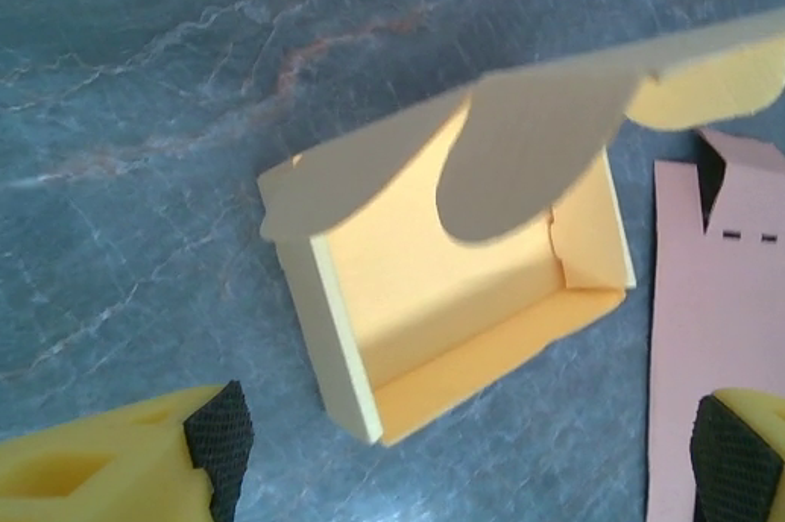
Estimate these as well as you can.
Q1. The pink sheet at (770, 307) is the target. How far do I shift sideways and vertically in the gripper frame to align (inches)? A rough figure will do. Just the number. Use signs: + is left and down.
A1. -8, 7

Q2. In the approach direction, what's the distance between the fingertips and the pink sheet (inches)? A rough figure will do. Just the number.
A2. 11

